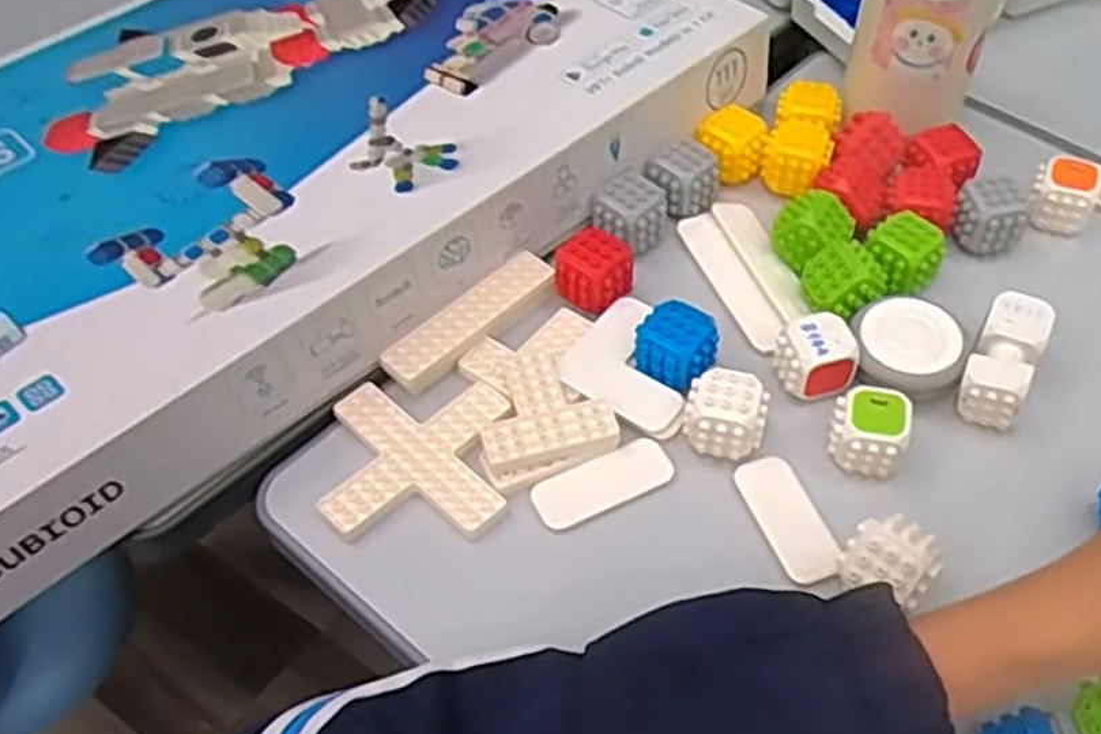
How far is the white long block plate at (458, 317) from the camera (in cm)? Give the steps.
Endpoints: (393, 379), (548, 264)
Actual span ≈ 9.8 cm
Span in pixels = sqrt((548 - 393)^2 + (379 - 264)^2) = 193 px
Focal length ≈ 960 px
Depth = focal length * actual span / span in pixels = 960 * 9.8 / 193 = 48.7 cm
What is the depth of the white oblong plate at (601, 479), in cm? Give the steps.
Endpoints: (536, 514), (668, 456)
Actual span ≈ 6.7 cm
Span in pixels = sqrt((668 - 536)^2 + (514 - 456)^2) = 144 px
Depth = focal length * actual span / span in pixels = 960 * 6.7 / 144 = 44.7 cm
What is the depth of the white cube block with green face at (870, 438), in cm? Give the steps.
Endpoints: (870, 386), (870, 480)
Actual span ≈ 4.4 cm
Span in pixels = 480 - 386 = 94 px
Depth = focal length * actual span / span in pixels = 960 * 4.4 / 94 = 44.9 cm
